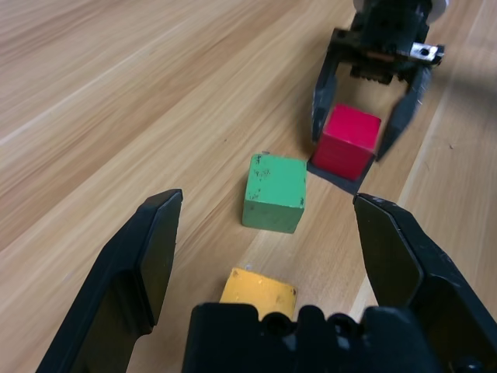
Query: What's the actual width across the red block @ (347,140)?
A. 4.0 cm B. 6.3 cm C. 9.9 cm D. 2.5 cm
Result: A.
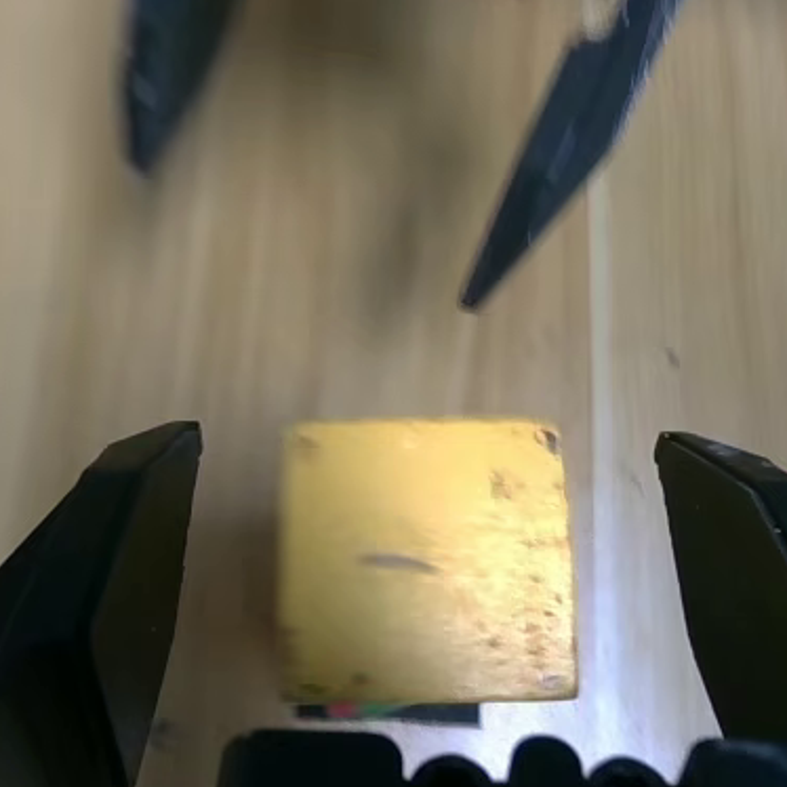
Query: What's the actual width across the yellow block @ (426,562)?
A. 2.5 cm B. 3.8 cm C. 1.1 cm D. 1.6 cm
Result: B.
